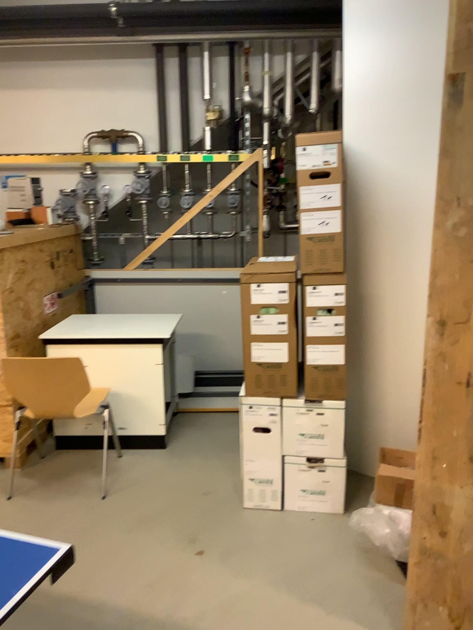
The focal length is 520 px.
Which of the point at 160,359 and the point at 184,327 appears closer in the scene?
the point at 160,359

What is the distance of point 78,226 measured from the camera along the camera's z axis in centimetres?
462

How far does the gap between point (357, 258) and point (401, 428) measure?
0.93 metres

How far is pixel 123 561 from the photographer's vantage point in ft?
7.63

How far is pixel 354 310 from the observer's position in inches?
109

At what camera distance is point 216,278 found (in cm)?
430

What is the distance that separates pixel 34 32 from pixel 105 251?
187 cm

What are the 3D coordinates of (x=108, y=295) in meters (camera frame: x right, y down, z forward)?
(-1.06, -0.11, 4.37)

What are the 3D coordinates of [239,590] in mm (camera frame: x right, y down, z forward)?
(14, 1156, 2139)

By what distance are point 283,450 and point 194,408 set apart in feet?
4.95

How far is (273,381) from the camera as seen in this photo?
8.33 ft

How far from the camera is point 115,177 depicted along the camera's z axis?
190 inches

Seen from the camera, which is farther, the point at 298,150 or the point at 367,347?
the point at 367,347

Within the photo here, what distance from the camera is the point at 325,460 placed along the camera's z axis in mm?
2588

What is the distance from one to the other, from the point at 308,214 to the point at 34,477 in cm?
214

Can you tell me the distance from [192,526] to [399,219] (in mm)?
1794

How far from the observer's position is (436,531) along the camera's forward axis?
1.79m

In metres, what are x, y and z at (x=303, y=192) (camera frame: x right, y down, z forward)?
(0.30, -0.52, 2.33)

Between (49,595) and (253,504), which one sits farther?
(253,504)

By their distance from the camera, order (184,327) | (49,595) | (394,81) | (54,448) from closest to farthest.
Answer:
(49,595) → (394,81) → (54,448) → (184,327)

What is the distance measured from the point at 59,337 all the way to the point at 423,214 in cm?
223

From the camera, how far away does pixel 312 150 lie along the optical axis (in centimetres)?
231

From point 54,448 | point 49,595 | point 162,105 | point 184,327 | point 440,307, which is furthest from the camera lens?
point 162,105
